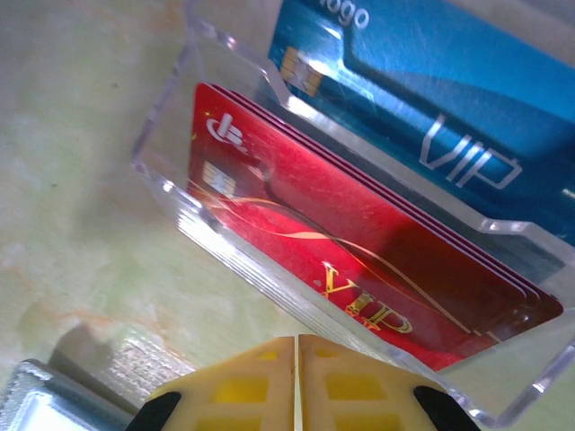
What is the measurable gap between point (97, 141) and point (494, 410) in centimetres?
17.3

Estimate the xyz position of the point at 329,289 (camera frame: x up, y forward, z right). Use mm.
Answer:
(-20, 97, 11)

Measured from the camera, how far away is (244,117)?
80 mm

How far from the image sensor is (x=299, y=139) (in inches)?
3.04

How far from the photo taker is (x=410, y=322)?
0.086 meters

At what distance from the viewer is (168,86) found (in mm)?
135

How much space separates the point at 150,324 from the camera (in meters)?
0.131

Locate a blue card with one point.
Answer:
(431,108)

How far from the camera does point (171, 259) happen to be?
0.131m

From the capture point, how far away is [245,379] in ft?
0.232

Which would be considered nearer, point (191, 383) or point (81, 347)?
point (191, 383)

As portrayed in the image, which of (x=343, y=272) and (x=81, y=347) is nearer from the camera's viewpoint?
(x=343, y=272)

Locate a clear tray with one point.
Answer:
(225,260)

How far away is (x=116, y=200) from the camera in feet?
0.446

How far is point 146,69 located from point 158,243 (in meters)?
0.069

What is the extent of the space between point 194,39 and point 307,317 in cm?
11.3

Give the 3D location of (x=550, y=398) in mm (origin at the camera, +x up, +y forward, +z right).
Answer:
(-58, 110, 82)

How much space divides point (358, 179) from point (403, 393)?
0.042 m

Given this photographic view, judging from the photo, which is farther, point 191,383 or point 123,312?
point 123,312
